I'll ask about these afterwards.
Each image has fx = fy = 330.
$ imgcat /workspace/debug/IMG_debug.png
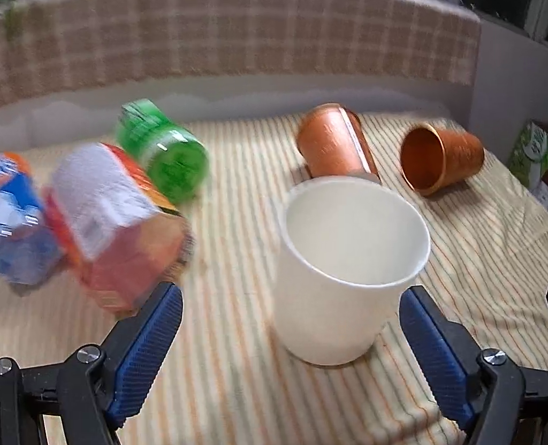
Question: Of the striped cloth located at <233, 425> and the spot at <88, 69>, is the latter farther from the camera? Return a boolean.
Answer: true

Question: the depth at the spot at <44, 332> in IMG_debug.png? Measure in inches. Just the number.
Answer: 7.1

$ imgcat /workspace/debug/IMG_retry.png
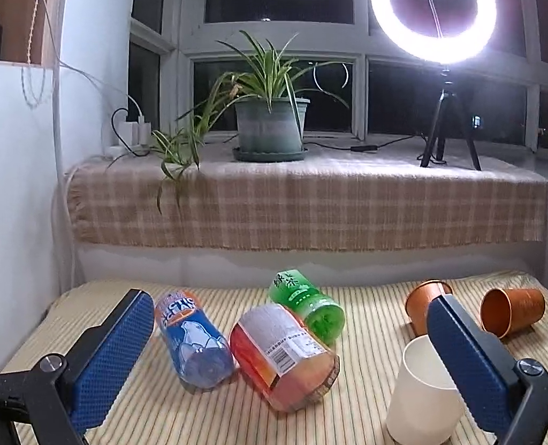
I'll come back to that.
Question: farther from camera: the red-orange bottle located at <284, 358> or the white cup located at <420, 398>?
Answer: red-orange bottle

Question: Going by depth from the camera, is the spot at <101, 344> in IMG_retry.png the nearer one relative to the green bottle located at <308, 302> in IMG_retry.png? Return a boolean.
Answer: true

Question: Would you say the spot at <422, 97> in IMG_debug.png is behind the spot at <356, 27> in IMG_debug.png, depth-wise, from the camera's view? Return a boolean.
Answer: true

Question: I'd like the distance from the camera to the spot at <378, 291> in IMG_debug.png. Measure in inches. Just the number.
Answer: 5.1

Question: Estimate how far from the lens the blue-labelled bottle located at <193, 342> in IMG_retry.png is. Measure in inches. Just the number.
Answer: 12.3

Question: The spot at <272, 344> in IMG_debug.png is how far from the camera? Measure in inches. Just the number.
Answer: 7.9

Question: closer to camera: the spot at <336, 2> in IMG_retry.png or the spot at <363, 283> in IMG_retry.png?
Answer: spot at <363, 283> in IMG_retry.png

